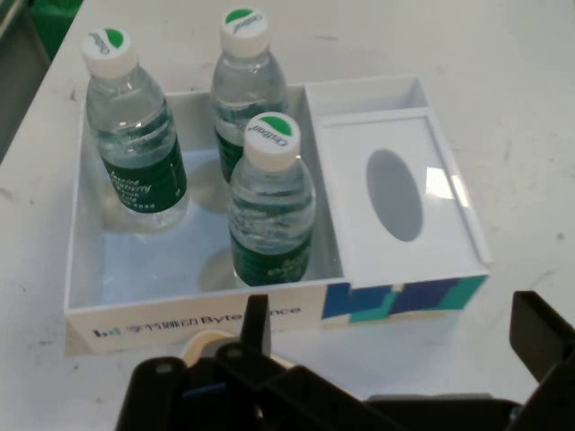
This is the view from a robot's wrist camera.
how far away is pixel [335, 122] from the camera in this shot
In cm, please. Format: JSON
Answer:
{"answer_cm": 45.8}
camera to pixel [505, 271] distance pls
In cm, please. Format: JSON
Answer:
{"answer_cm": 47.2}
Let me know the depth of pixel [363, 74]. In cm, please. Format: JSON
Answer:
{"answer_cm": 60.4}
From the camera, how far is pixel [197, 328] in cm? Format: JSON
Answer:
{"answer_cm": 41.2}
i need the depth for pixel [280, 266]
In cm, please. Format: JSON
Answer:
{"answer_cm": 38.1}
